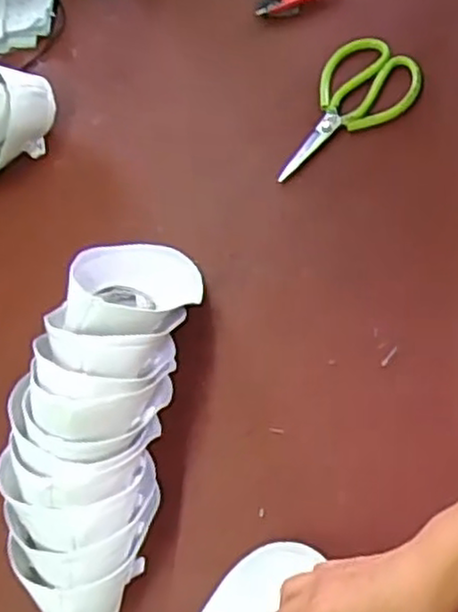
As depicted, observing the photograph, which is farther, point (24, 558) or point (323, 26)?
point (323, 26)

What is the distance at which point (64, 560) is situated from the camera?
559mm

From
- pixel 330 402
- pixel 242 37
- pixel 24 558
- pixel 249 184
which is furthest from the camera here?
pixel 242 37

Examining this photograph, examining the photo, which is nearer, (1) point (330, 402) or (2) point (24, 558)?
(2) point (24, 558)

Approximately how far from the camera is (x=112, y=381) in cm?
57.9

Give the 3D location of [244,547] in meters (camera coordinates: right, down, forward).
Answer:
(0.014, 0.209, 0.620)

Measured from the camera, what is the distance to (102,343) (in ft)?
1.93

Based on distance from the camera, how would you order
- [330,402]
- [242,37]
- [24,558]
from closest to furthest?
[24,558] < [330,402] < [242,37]

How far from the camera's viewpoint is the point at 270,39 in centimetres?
80.3

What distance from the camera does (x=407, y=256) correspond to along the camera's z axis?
0.69m

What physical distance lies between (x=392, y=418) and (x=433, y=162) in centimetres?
27.4

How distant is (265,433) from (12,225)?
353 millimetres

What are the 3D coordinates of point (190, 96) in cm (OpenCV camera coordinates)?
(-4.3, -23.5, 79.4)

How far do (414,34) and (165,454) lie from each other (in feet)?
1.65

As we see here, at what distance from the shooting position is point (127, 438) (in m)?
0.59

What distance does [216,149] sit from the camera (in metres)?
0.77

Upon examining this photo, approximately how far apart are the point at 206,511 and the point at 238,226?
278 millimetres

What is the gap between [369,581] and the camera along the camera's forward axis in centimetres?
45.0

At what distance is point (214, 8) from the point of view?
82.1 centimetres

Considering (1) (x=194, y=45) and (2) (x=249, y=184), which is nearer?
(2) (x=249, y=184)

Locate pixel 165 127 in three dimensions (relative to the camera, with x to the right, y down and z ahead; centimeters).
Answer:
(-7.0, -19.9, 78.9)

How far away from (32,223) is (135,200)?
0.11 metres

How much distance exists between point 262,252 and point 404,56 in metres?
0.26
